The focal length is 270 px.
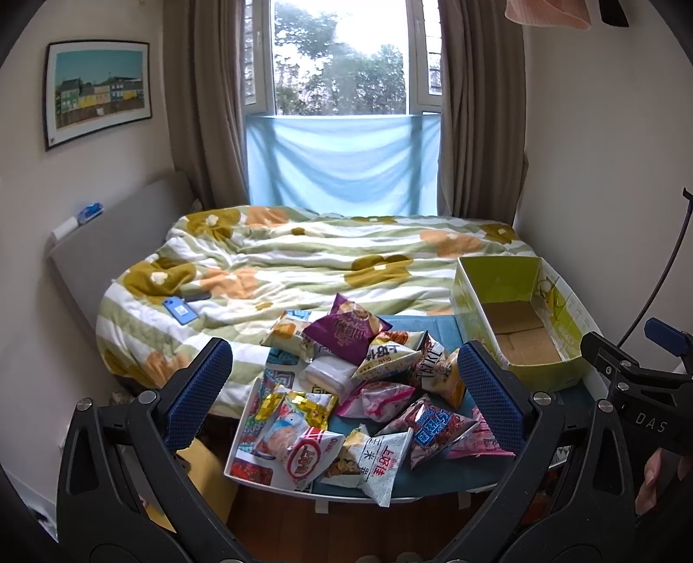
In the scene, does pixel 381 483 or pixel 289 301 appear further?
pixel 289 301

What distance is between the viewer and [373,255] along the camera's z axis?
1.101 m

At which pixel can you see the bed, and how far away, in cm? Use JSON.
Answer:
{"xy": [302, 256], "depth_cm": 112.5}

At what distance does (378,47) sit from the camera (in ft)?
3.880

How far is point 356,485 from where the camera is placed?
26.4 cm

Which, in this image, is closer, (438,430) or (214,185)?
(438,430)

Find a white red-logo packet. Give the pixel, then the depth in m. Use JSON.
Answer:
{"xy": [305, 459], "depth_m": 0.271}

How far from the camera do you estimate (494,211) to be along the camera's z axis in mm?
1492

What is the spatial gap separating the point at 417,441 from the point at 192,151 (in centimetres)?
170.5

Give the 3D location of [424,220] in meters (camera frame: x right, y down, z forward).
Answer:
(0.436, -0.257, 1.434)

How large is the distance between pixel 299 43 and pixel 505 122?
1302mm

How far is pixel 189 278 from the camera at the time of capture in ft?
3.013

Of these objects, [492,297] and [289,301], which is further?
[289,301]

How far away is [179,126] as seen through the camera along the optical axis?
1216 millimetres

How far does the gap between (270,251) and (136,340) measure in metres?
0.690

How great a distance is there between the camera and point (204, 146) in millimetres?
1282

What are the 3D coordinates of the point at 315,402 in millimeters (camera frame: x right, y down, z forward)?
(-48, 213, 378)

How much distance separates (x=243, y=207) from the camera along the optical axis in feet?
4.385

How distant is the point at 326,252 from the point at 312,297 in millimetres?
276
